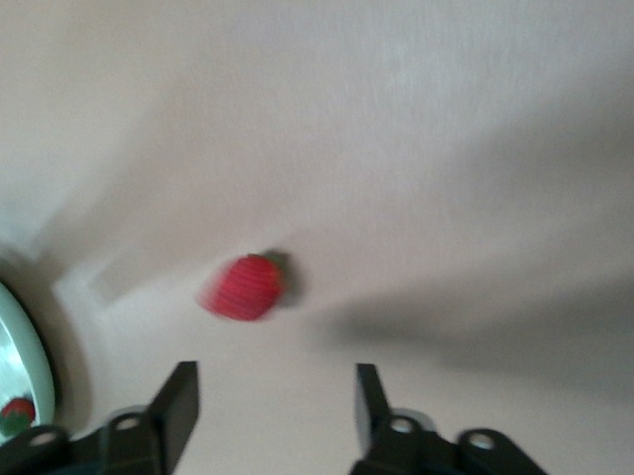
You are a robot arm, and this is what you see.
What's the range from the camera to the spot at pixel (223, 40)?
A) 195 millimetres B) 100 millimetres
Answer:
A) 195 millimetres
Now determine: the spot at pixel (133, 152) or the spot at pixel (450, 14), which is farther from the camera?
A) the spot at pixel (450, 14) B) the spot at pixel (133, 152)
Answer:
B) the spot at pixel (133, 152)
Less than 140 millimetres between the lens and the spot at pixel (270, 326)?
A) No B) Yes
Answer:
A) No
